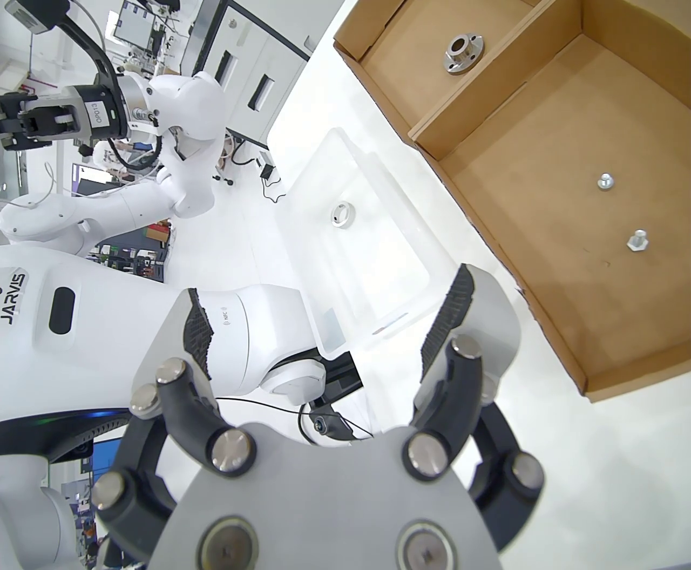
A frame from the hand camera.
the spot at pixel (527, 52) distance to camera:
25.0 cm
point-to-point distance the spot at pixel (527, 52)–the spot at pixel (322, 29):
83.0 cm
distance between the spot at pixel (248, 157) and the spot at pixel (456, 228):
263.1 cm
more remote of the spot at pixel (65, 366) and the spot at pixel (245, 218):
The spot at pixel (245, 218)
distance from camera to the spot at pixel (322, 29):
80.3 cm
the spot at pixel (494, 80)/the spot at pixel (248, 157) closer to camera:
The spot at pixel (494, 80)
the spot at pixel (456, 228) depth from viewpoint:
33.5 cm
